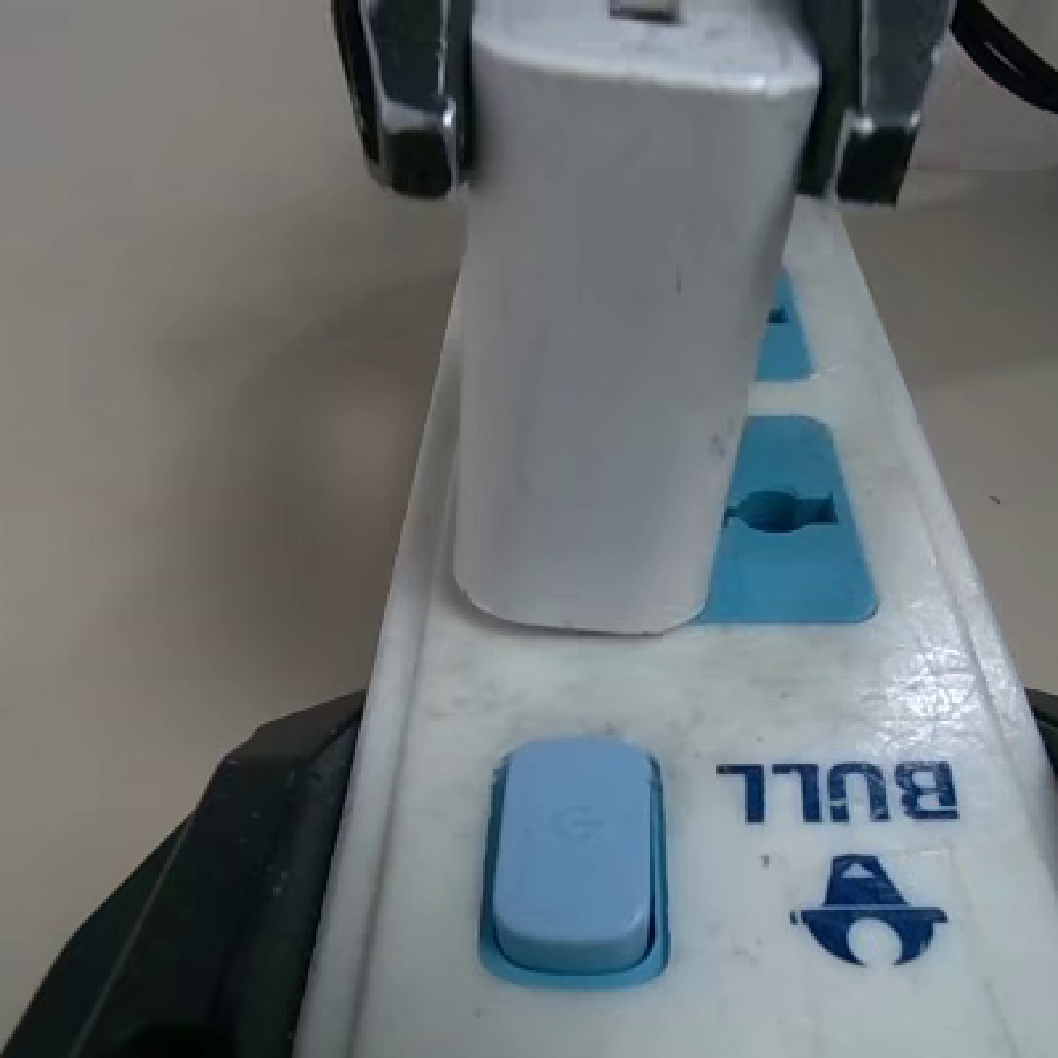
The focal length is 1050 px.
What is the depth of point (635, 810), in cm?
7.8
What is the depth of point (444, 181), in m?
0.07
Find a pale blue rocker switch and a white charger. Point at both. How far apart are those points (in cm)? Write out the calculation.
Pale blue rocker switch: pixel (574, 855), depth ~ 7.4 cm
White charger: pixel (619, 295), depth ~ 7.0 cm
Offset across the image ~ 3.9 cm
Depth offset = 7.4 - 7.0 = 0.4 cm
Total distance = sqrt(offset across the image**2 + depth offset**2) = sqrt(3.9**2 + 0.4**2) = 3.9 cm
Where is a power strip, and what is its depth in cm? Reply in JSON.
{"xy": [717, 799], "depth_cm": 8.2}
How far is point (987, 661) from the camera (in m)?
0.09
